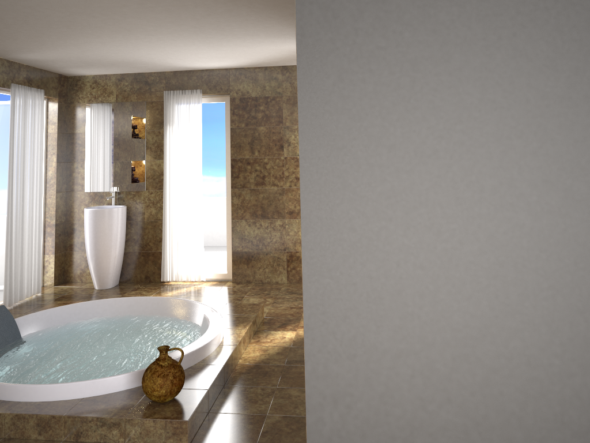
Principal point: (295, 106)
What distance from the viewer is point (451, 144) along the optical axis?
6.11 ft

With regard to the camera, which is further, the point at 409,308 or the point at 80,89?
the point at 80,89

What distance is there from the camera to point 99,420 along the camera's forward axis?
2.55m

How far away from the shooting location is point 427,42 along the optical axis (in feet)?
6.26

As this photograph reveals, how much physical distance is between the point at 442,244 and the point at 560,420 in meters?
0.70

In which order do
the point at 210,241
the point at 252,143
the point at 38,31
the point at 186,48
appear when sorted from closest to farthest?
the point at 38,31
the point at 186,48
the point at 252,143
the point at 210,241

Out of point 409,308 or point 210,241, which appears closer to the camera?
point 409,308

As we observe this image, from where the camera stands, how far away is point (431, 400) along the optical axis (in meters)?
1.79

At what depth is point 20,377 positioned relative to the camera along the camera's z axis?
3.15m

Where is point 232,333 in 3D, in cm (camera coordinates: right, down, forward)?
(-47, 169, 373)

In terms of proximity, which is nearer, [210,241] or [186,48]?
[186,48]

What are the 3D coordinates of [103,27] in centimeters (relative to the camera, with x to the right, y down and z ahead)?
(-154, -64, 401)

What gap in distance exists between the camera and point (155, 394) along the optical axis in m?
2.63

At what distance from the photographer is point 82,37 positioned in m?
4.33

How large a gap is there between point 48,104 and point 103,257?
6.44 feet

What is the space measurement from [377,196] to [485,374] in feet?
2.36

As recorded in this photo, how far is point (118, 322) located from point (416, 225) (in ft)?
10.9

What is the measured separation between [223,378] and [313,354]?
1.58m

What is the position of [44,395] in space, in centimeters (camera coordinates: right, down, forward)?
(-138, 159, 274)

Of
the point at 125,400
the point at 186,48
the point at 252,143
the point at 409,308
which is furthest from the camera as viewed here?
the point at 252,143

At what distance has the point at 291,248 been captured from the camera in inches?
223

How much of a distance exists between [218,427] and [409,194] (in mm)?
1798

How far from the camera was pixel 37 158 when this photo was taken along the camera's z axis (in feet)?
18.1
